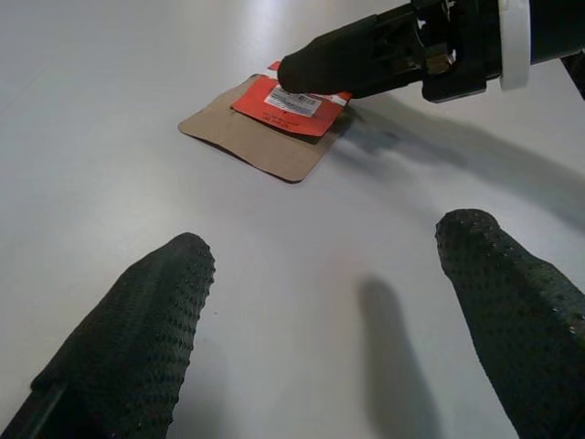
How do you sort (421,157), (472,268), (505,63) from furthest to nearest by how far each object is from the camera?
(421,157)
(505,63)
(472,268)

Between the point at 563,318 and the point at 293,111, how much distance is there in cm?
17.2

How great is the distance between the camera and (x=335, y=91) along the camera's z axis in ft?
0.58

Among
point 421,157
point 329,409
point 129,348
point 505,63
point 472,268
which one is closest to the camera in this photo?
point 129,348

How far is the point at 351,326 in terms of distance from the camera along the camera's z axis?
0.427 ft

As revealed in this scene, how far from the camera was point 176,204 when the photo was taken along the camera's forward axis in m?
0.15

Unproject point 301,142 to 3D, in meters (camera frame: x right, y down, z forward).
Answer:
(0.003, -0.041, 0.198)

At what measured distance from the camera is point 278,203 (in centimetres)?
16.8

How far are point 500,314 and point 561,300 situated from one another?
13 mm

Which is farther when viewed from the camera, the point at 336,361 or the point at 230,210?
the point at 230,210

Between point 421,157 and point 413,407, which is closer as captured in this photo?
point 413,407

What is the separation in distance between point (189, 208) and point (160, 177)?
2.3 cm

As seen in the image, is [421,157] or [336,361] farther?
[421,157]

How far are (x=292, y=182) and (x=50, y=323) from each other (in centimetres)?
10.9

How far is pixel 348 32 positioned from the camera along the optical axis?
0.17 m

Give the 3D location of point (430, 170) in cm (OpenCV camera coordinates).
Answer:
(7.6, -2.7, 20.9)

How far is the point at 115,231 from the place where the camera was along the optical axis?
5.46 inches

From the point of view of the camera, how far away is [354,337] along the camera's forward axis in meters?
0.13

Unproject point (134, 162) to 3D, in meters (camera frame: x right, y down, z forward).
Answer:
(-0.072, -0.025, 0.166)

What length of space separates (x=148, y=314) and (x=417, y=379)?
0.304 feet

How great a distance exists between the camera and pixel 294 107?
208mm

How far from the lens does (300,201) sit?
17.2 cm
